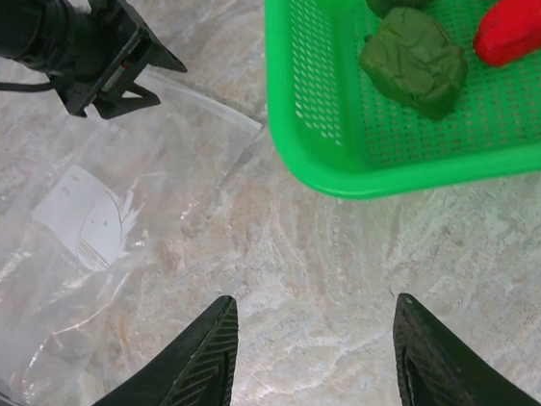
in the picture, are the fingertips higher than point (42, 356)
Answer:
Yes
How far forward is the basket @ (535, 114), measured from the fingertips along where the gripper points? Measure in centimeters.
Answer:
Around 21.5 centimeters
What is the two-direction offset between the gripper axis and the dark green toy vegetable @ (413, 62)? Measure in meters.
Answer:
Right by 0.075 meters, then up by 0.028 meters
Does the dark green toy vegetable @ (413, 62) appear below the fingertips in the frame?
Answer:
No
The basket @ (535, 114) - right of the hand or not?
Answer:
Yes
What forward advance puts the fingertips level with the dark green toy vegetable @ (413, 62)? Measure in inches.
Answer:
Around 8.7 inches
